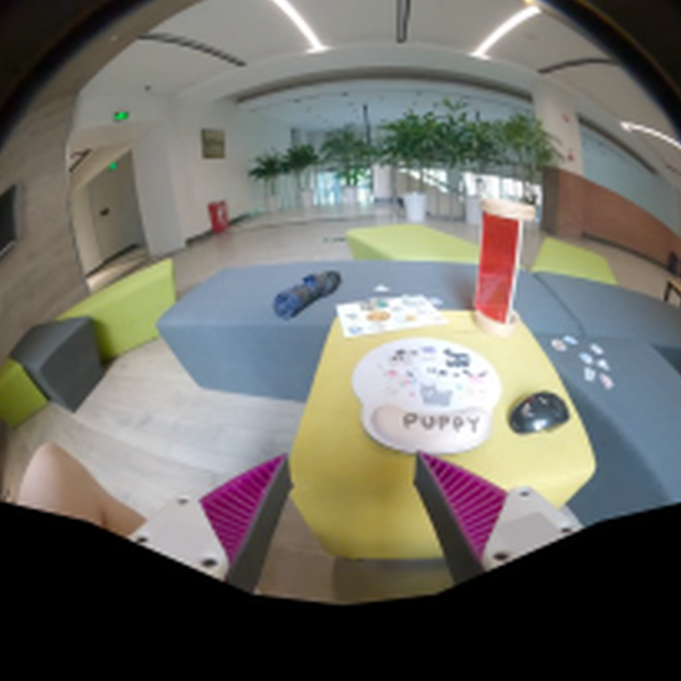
Find the distance between the yellow table at (345, 461) and the camera.
It's 0.32 m away.

Is the dark mouse at (540, 411) located more distant from the camera compared to the round white mouse mat at (424, 391)? (yes/no)
No

ok so point (312, 170) and point (143, 282), which one is further away from the camera in this shot
Point (312, 170), it's more distant.

Farther one, point (325, 104) or point (454, 424)?
Point (325, 104) is the more distant one.

Between the yellow table at (345, 461) and the round white mouse mat at (424, 391), how far is it?
approx 0.15 m

Tell me how far into the scene point (269, 143) sits, measured from the camera.
Close to 5.69 m.

How far is point (361, 100) from me, looking through this camera?
Approximately 4.74 m.

How far is point (309, 104) from me, looking through this camera?
About 4.97 m.

